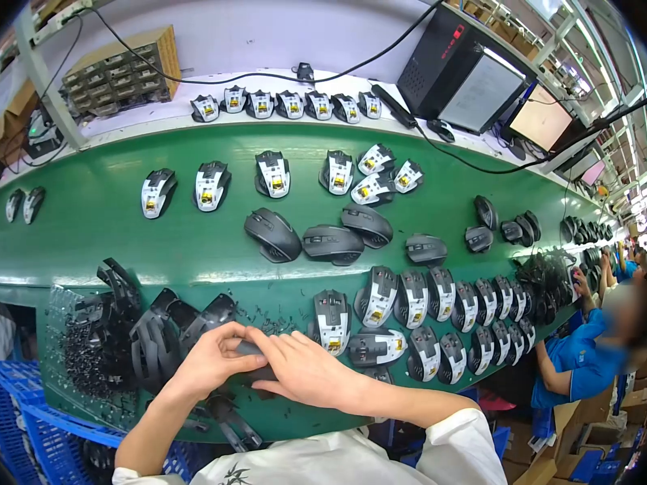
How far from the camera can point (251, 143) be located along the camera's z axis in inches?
21.59

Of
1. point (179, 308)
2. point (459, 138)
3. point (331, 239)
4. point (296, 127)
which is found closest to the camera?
point (179, 308)

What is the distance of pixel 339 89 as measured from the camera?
0.658m

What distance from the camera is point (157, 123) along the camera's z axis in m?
0.504

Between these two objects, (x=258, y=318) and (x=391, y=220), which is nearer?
(x=258, y=318)

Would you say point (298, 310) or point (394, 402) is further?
point (298, 310)

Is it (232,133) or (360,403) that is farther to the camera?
(232,133)

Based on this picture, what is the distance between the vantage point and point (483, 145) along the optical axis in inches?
30.43

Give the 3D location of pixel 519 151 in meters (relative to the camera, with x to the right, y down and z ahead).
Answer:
(0.971, -0.462, 0.882)

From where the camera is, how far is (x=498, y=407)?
78.4 cm

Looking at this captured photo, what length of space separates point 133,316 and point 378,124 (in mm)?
740

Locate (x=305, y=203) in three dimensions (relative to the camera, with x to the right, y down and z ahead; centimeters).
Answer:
(-3.8, -8.0, 51.3)

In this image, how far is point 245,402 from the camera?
0.347 metres

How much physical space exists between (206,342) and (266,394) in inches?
6.50

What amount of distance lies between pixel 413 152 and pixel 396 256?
336 mm

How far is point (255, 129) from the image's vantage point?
0.572 meters

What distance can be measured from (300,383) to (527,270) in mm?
747

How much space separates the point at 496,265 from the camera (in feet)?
1.874

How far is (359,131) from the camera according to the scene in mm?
641

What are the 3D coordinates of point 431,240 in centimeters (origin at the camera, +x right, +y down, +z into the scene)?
(23.9, -0.7, 51.4)

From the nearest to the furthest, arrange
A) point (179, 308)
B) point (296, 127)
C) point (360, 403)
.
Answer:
point (360, 403) < point (179, 308) < point (296, 127)

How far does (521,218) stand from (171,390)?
1.019 meters

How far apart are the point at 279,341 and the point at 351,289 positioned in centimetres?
20.7
